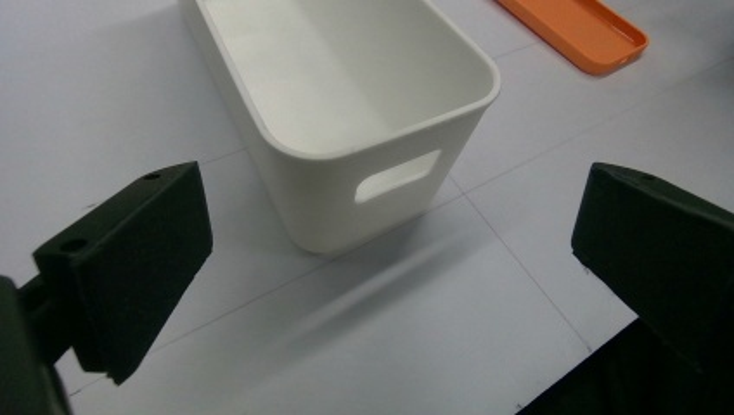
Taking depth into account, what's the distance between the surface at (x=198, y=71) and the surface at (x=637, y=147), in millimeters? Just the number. 318
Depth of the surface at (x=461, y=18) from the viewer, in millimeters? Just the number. 326
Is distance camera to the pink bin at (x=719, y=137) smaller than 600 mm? Pink bin not visible.
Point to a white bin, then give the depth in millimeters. (x=347, y=95), 261 mm
